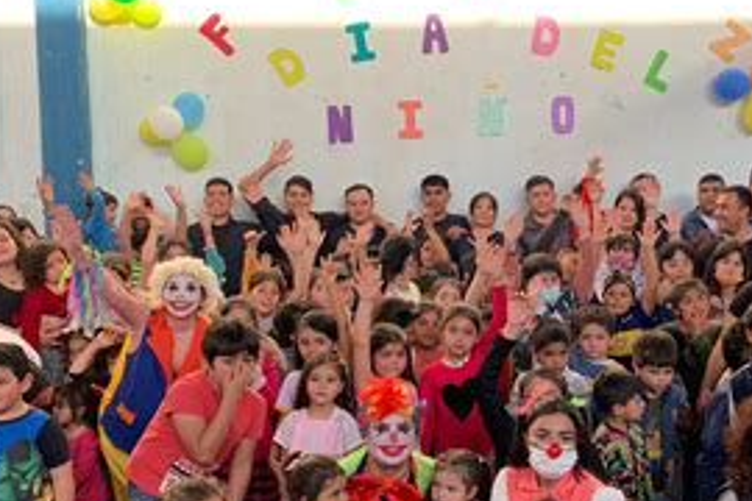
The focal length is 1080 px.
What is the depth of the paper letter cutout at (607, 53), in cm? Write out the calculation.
Endpoints: (614, 30), (598, 70)
Actual size ≈ 33.7 cm
Size in pixels = √((614 - 598)² + (70 - 30)²) = 43 px
Depth = focal length × actual size / size in pixels = 1080 × 33.7 / 43 = 846.4 cm
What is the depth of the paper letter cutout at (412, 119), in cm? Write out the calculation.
Endpoints: (410, 99), (411, 140)
Actual size ≈ 32.5 cm
Size in pixels = √((411 - 410)² + (140 - 99)²) = 41 px
Depth = focal length × actual size / size in pixels = 1080 × 32.5 / 41 = 856.1 cm
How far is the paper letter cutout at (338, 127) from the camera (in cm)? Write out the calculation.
Endpoints: (340, 104), (340, 145)
Actual size ≈ 31.9 cm
Size in pixels = 145 - 104 = 41 px
Depth = focal length × actual size / size in pixels = 1080 × 31.9 / 41 = 840.3 cm
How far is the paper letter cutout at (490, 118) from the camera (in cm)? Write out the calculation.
Endpoints: (492, 94), (492, 136)
Actual size ≈ 33.9 cm
Size in pixels = 136 - 94 = 42 px
Depth = focal length × actual size / size in pixels = 1080 × 33.9 / 42 = 871.7 cm
